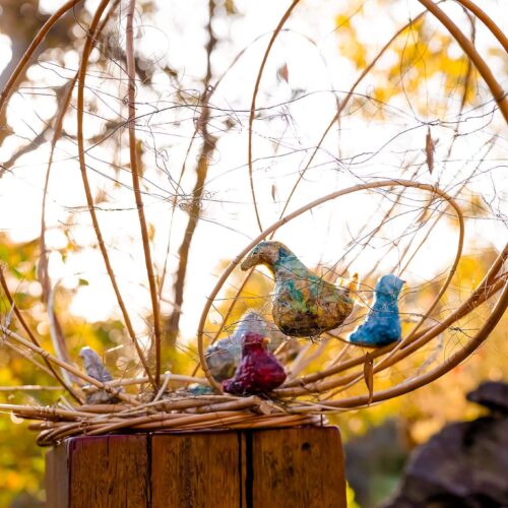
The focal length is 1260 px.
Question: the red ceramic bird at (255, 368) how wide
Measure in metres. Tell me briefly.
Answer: Around 0.08 m across.

